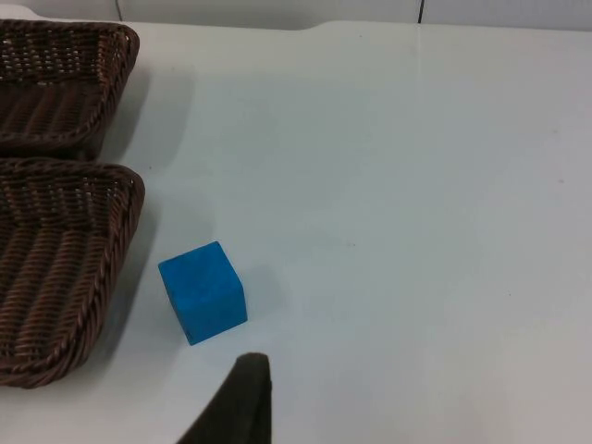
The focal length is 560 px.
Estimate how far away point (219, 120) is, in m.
0.607
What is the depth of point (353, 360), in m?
0.425
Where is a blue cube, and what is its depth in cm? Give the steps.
Location: (202, 291)
Edges: (188, 252), (223, 331)
Size in the image = sqrt((223 - 188)**2 + (331 - 252)**2) = 86 px
Physical size ~ 6.8 cm
Distance from the camera = focal length * physical size / size in the image = 560 * 6.8 / 86 = 44.3 cm
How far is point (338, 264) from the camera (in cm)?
48.3
